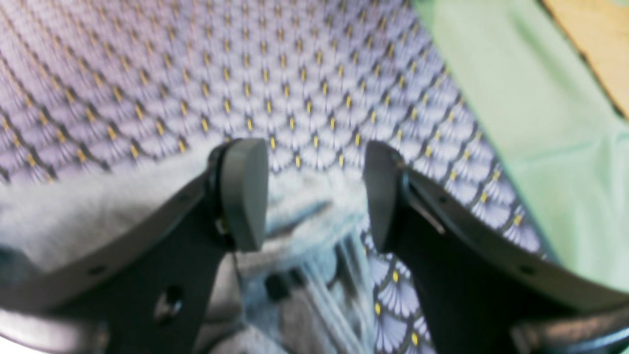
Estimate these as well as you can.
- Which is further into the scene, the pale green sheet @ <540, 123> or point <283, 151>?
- the pale green sheet @ <540, 123>
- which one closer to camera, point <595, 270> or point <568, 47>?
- Point <595, 270> is nearer.
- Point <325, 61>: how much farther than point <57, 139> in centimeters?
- Point <325, 61> is 6.3 cm farther back.
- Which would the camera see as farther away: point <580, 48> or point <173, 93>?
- I think point <580, 48>.
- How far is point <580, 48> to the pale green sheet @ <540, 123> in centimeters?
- I get 16.8 cm.
